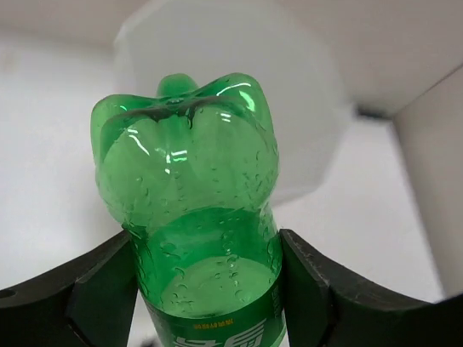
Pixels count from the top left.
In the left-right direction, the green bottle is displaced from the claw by 0.005 meters left.
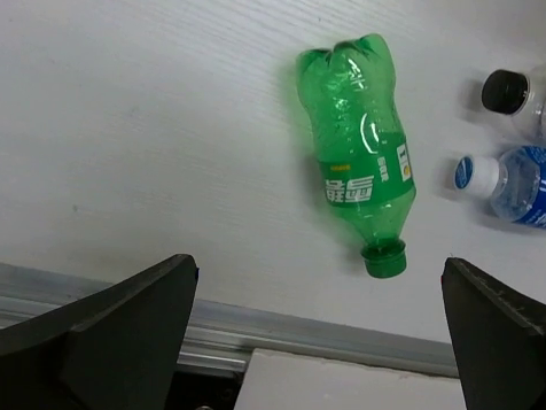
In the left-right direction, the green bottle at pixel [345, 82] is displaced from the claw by 0.012 meters right.
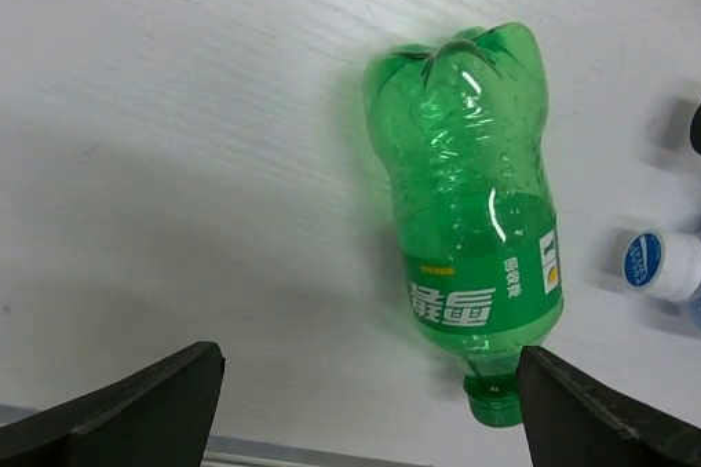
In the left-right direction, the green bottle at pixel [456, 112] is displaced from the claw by 0.026 meters right.
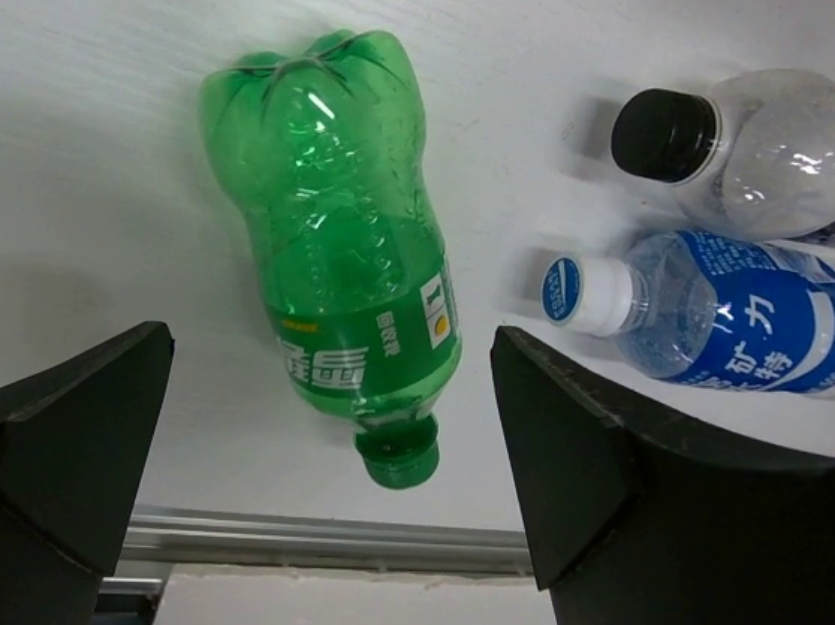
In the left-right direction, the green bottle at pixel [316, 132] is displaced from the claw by 0.003 meters left.
